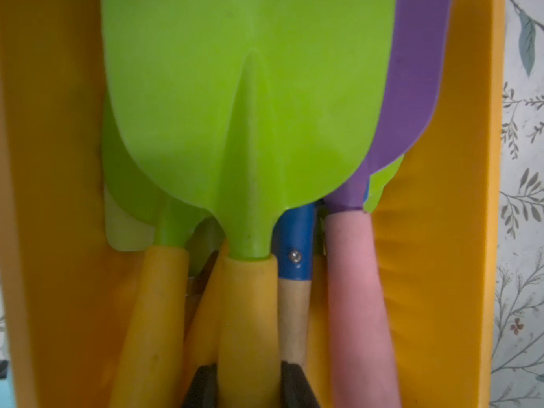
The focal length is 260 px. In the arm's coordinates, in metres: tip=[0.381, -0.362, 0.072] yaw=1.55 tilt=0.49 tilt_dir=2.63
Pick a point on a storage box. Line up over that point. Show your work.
Storage box: at (40, 237)
Spot straight below the gripper: (244, 377)
Error right in the picture ≈ -0.061 m
Error up in the picture ≈ 0.049 m
Picture right, in the arm's axes = (cos(yaw), sin(yaw)) = (cos(1.55), sin(1.55)) = (0.021, 1.000)
Picture up, in the arm's axes = (-sin(yaw), cos(yaw)) = (-1.000, 0.021)
Move = error right × picture right + error up × picture up = -0.061 × (0.021, 1.000) + 0.049 × (-1.000, 0.021) = (-0.050, -0.060) m
Goal = tip + move = (0.381, -0.362) + (-0.050, -0.060) = (0.331, -0.422) m
Distance to move = √((-0.050)² + (-0.060)²) = 0.078 m
Lined up before the move (within 0.02 m)? 0.078 ≥ 0.02, so no
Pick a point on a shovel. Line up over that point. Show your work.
Shovel: at (248, 115)
Spot straight below the gripper: (244, 377)
Error right in the picture ≈ -0.003 m
Error up in the picture ≈ 0.080 m
Picture right, in the arm's axes = (cos(yaw), sin(yaw)) = (cos(1.55), sin(1.55)) = (0.021, 1.000)
Picture up, in the arm's axes = (-sin(yaw), cos(yaw)) = (-1.000, 0.021)
Move = error right × picture right + error up × picture up = -0.003 × (0.021, 1.000) + 0.080 × (-1.000, 0.021) = (-0.080, -0.001) m
Goal = tip + move = (0.381, -0.362) + (-0.080, -0.001) = (0.301, -0.363) m
Distance to move = √((-0.080)² + (-0.001)²) = 0.080 m
Lined up before the move (within 0.02 m)? 0.080 ≥ 0.02, so no
